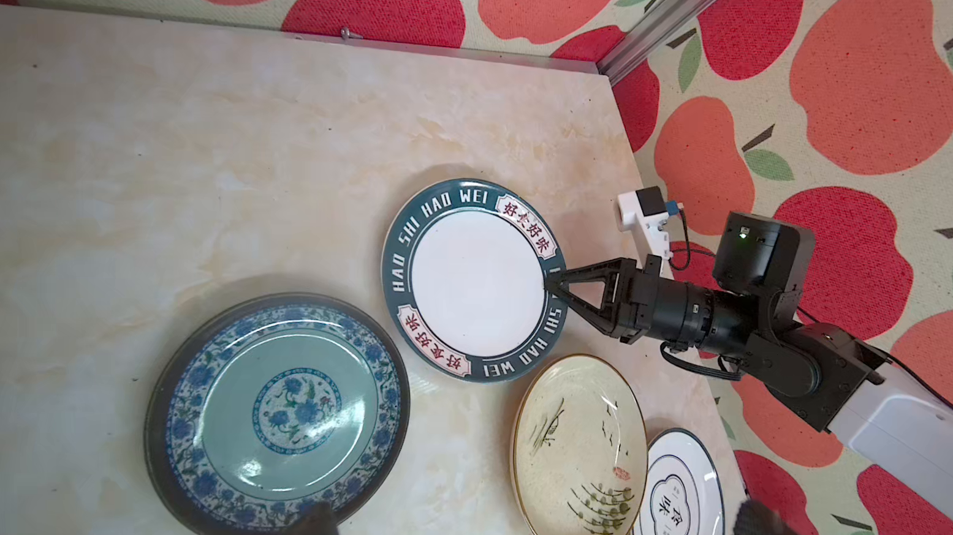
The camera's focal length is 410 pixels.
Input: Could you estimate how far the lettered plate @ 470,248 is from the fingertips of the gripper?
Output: 12.7 inches
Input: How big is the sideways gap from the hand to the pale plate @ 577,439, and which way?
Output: 1.8 inches to the right
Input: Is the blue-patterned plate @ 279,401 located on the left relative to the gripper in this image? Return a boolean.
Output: true
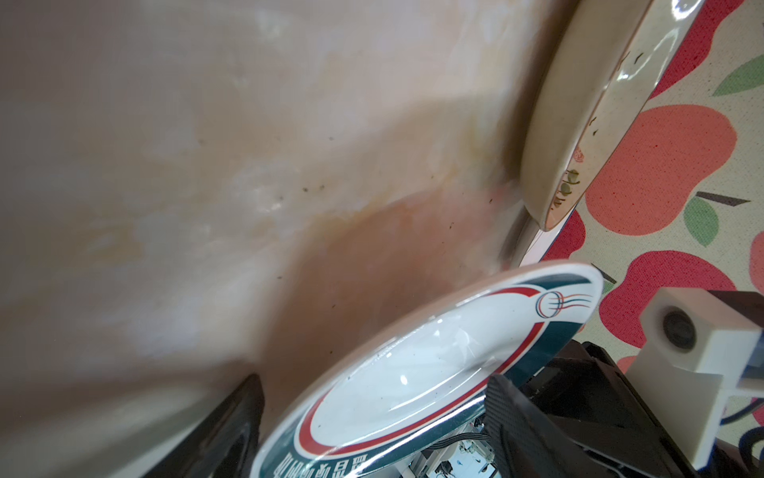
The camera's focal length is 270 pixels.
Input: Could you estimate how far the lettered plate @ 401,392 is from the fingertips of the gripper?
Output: 2.1 inches
